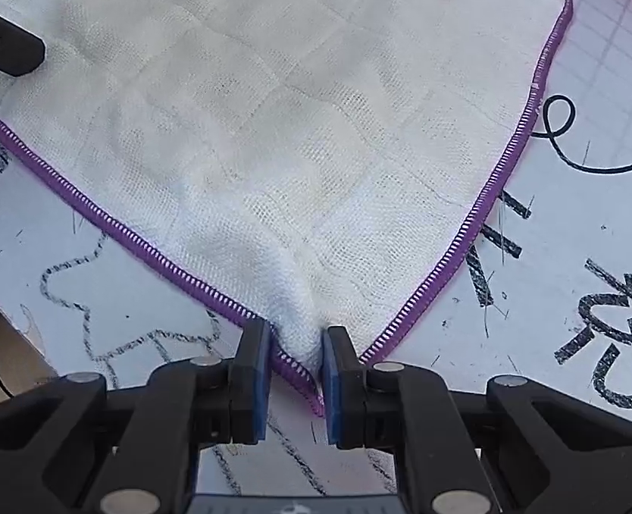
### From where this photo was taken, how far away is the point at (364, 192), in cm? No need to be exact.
20 cm

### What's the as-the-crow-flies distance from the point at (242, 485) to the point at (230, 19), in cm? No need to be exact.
18 cm

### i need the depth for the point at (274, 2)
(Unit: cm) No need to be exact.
22 cm

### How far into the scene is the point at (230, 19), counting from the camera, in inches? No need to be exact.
9 in

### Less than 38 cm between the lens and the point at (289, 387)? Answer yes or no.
yes

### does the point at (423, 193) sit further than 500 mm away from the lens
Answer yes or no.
no

